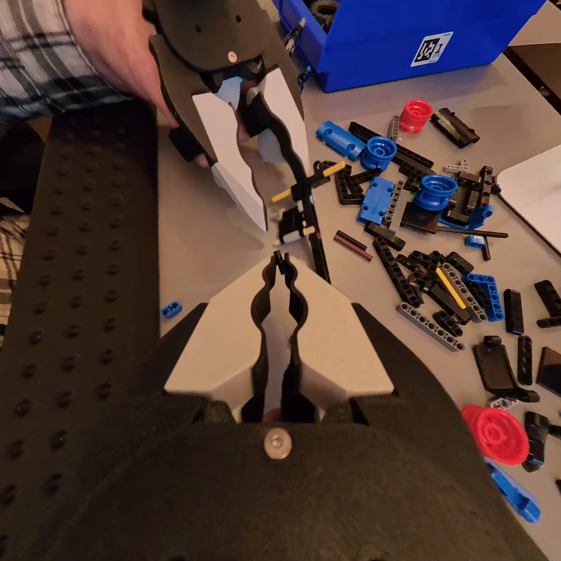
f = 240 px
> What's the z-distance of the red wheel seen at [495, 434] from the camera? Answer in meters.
0.157 meters
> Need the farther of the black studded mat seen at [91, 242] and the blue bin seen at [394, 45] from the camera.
the blue bin
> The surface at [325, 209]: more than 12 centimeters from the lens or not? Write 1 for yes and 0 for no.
1
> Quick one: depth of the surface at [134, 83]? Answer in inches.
7.3 inches
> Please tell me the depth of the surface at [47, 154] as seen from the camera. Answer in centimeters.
22.0 centimeters
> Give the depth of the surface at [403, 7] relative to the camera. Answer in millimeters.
238 millimeters
